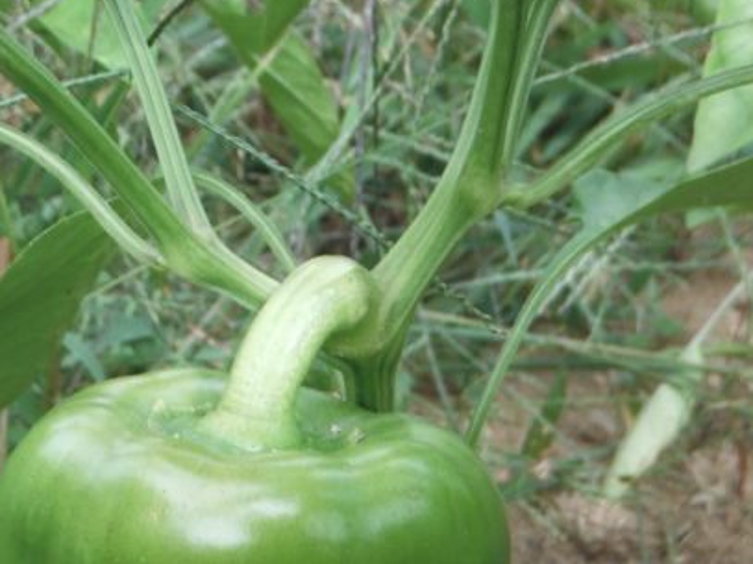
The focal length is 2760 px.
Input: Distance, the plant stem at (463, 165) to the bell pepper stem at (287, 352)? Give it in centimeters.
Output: I'd say 4.6 cm.
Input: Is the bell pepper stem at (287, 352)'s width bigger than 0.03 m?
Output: Nope.
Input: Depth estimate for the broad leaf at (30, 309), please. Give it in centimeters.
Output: Approximately 52.1 cm.
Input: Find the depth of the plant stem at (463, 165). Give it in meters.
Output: Around 0.448 m.
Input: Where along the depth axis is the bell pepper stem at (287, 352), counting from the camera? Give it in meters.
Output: Maybe 0.431 m.
